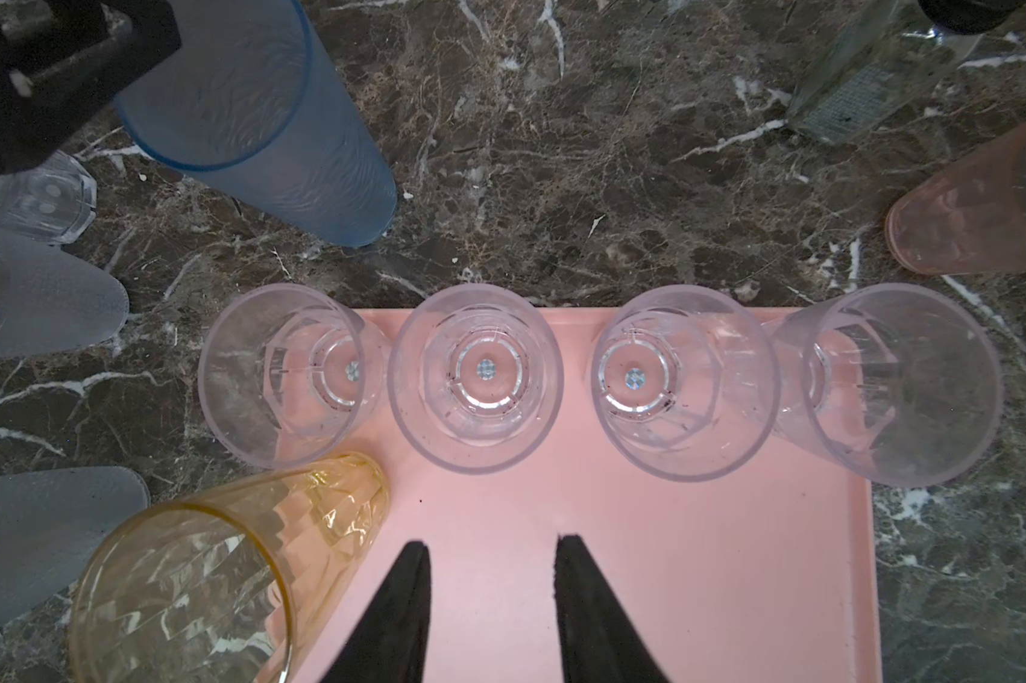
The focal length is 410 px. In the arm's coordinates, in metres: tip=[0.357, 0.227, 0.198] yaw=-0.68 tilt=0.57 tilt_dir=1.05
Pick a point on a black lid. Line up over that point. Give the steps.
Black lid: pixel (966, 2)
Spot straight below the gripper: (510, 465)
Gap right in the image: about 0.201 m
Gap up in the image: about 0.190 m
Image right, in the arm's axes = (cos(yaw), sin(yaw)) = (cos(-0.68), sin(-0.68)) = (0.778, -0.629)
Image up, in the arm's axes = (-sin(yaw), cos(yaw)) = (0.629, 0.778)
Move = gap right * image right + gap up * image up = 0.201 * (0.778, -0.629) + 0.190 * (0.629, 0.778) = (0.276, 0.021) m
Target = tip + move = (0.357, 0.227) + (0.276, 0.021) = (0.633, 0.248) m
Distance to move = sqrt(0.276^2 + 0.021^2) = 0.277 m
Lined up to begin with (within 0.02 m)? 0.277 >= 0.02, so no
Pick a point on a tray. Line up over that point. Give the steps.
Tray: pixel (737, 562)
Spot straight below the gripper: (510, 465)
Gap right in the image: about 0.140 m
Gap up in the image: about -0.076 m
Image right, in the arm's axes = (cos(yaw), sin(yaw)) = (cos(-0.68), sin(-0.68)) = (0.778, -0.629)
Image up, in the arm's axes = (-sin(yaw), cos(yaw)) = (0.629, 0.778)
Move = gap right * image right + gap up * image up = 0.140 * (0.778, -0.629) + (-0.076) * (0.629, 0.778) = (0.061, -0.147) m
Target = tip + move = (0.357, 0.227) + (0.061, -0.147) = (0.418, 0.080) m
Distance to move = sqrt(0.061^2 + (-0.147)^2) = 0.159 m
Lined up to begin with (within 0.02 m)? 0.159 >= 0.02, so no
